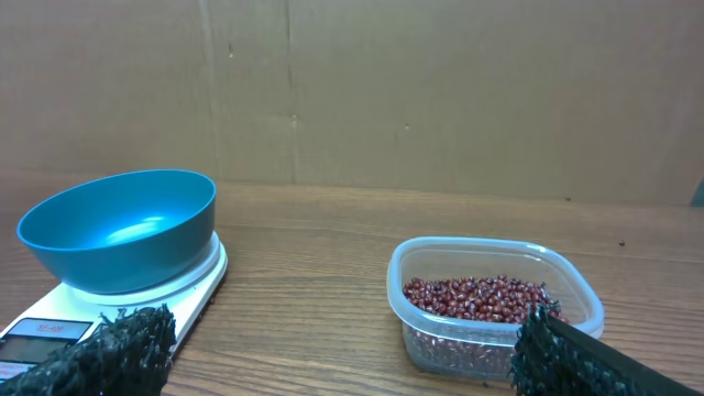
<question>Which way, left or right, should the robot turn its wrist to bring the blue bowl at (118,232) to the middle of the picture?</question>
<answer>Left.</answer>
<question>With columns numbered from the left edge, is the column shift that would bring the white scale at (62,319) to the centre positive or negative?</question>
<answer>Positive.</answer>
